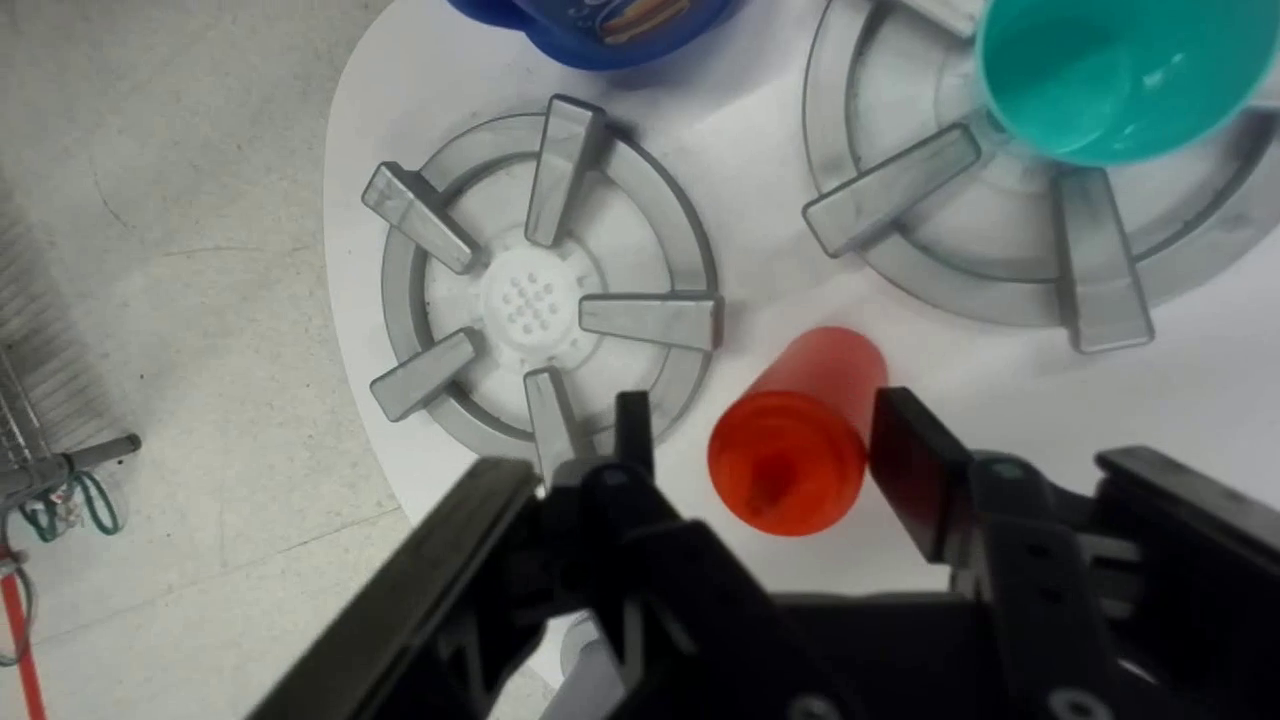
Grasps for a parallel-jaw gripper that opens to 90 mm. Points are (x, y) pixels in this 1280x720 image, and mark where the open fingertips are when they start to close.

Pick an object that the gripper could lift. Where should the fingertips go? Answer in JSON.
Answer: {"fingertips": [[656, 260], [656, 373]]}

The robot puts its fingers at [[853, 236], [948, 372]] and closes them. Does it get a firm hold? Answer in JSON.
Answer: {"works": false, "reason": "finger_hits_object"}

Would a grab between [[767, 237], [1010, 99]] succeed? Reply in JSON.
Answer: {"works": false, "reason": "blocked"}

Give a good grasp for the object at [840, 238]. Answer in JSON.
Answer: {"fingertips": [[859, 135], [925, 248]]}

